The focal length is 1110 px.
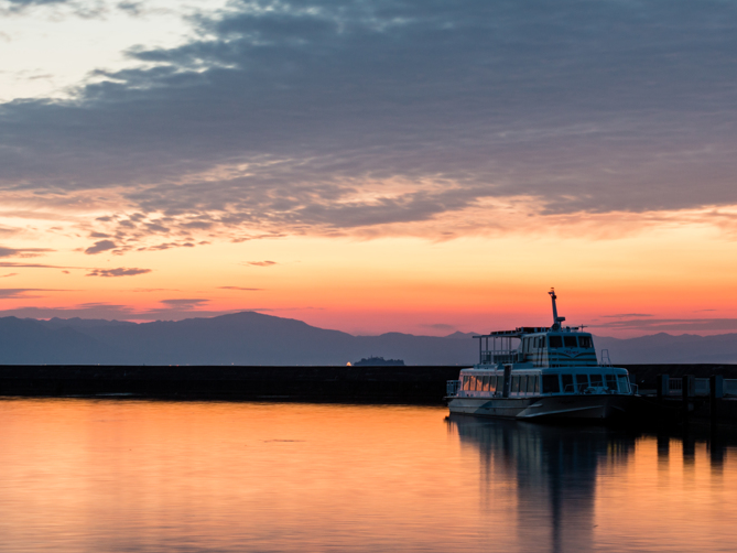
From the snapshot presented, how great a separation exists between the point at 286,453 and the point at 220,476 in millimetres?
9346

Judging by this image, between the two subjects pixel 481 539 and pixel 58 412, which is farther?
pixel 58 412

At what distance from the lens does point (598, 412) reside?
2375 inches

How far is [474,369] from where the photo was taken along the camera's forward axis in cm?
7491

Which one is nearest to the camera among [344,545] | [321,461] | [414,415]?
[344,545]

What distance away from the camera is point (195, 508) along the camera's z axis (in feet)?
95.8

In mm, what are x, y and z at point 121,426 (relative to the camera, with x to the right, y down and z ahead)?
(-14131, 8624, 63001)

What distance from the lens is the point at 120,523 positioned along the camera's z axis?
2604 centimetres

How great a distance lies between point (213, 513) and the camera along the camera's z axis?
28.1 meters

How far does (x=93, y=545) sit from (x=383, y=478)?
50.7ft

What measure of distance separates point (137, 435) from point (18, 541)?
33.1 meters

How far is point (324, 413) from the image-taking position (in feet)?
259

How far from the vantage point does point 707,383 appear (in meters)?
67.3

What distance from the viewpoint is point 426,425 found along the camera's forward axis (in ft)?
218

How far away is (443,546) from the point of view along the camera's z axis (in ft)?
75.5

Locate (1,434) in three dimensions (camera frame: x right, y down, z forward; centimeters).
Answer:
(-1908, 823, 5694)

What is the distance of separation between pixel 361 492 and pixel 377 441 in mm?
20840

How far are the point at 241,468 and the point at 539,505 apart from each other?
13108mm

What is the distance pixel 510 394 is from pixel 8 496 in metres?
40.4

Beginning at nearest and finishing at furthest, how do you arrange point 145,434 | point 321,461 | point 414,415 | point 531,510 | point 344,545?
point 344,545, point 531,510, point 321,461, point 145,434, point 414,415

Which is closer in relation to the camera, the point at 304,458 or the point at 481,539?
the point at 481,539

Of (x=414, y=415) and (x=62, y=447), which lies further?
(x=414, y=415)

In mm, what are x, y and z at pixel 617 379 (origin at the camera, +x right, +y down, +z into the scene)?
(13943, 5796, 62918)
